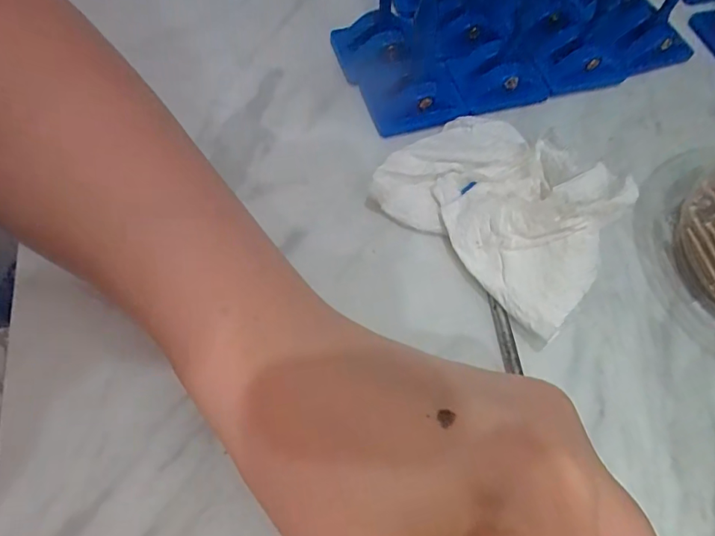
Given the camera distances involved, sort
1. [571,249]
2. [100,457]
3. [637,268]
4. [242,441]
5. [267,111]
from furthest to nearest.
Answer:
1. [267,111]
2. [637,268]
3. [571,249]
4. [100,457]
5. [242,441]

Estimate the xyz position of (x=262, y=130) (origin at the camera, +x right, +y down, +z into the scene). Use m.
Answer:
(-0.043, -0.063, 0.224)

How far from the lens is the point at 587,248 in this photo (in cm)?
18.5

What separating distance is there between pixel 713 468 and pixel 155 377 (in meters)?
0.203

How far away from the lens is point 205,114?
231 mm

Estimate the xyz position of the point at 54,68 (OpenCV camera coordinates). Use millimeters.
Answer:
(-109, -72, 175)

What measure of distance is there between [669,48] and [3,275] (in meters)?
0.830

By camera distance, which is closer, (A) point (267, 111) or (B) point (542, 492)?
(B) point (542, 492)

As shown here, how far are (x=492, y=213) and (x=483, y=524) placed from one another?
121 millimetres

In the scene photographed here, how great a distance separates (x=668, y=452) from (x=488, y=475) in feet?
0.378

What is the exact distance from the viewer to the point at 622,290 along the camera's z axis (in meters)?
0.200

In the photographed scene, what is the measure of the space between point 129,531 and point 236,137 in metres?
0.160

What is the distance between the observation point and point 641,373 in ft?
0.615

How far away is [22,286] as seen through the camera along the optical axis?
0.604 ft

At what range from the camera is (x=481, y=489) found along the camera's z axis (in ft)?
0.333

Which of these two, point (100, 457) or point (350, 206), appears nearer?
point (100, 457)

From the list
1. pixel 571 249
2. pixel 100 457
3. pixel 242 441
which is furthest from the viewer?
pixel 571 249

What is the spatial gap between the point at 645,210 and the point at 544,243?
6.6 cm

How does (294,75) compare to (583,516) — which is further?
(294,75)

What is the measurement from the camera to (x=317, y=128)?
0.223 m

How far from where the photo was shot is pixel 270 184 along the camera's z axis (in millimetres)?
211

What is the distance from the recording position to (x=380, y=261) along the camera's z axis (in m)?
0.199

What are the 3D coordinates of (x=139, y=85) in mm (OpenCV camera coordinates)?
(-81, -68, 182)
